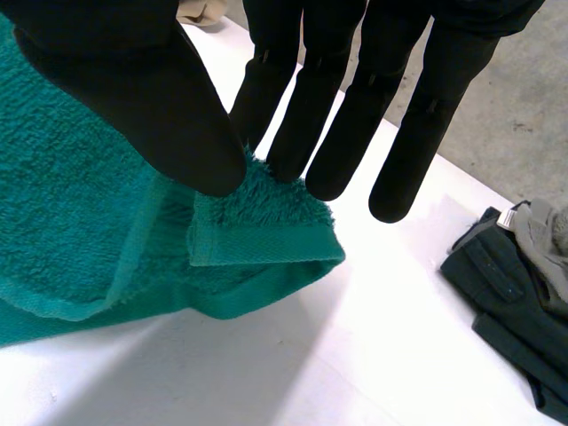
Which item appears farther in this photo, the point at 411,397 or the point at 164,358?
the point at 411,397

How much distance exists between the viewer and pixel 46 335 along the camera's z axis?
0.148m

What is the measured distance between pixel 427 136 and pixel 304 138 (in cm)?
4.4

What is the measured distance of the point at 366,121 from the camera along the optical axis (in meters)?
0.129

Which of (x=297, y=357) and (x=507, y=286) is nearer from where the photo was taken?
(x=297, y=357)

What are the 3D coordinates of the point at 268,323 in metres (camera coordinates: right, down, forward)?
(-0.007, 0.066, 0.203)

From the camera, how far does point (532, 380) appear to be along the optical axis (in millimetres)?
260

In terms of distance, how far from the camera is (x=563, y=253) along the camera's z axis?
295 millimetres

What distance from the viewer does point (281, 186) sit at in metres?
0.139

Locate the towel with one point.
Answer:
(267, 240)

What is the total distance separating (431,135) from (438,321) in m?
0.201

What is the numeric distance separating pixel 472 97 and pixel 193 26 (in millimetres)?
481

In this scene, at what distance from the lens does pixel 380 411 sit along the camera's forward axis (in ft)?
0.629

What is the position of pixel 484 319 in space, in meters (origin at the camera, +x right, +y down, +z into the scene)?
(0.163, 0.087, 0.278)

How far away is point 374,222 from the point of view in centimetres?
34.0

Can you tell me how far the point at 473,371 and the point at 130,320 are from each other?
0.232 meters

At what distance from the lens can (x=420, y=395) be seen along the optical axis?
8.32 inches

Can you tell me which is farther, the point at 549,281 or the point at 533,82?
the point at 533,82
